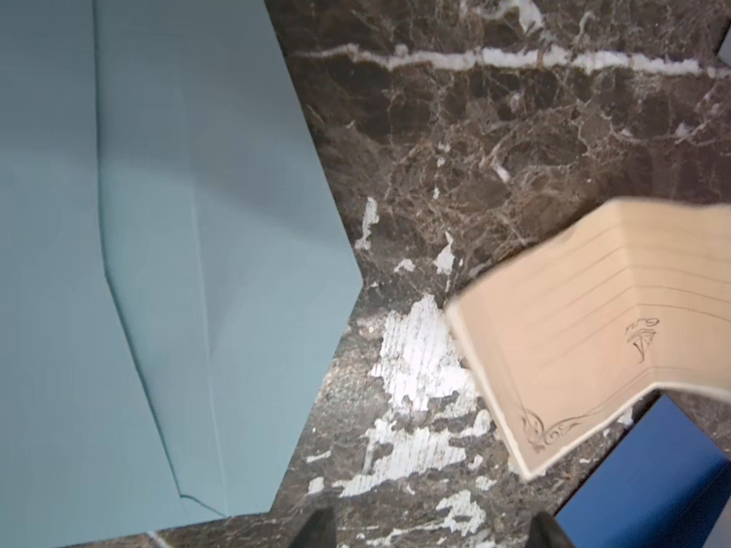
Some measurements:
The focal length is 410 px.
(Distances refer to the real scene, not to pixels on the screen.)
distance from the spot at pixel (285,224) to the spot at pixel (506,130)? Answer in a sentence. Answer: It comes to 3.7in.
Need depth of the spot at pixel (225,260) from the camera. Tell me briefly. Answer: 6.5in from the camera.
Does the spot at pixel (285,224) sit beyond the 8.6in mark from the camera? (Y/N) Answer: N.
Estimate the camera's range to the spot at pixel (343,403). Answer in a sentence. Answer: It's about 7.5in away.
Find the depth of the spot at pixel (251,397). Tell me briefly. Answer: Estimated at 7.1in.
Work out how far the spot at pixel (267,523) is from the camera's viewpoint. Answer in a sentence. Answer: Its depth is about 8.0in.
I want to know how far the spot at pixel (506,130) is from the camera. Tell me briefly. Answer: Maybe 6.5in.
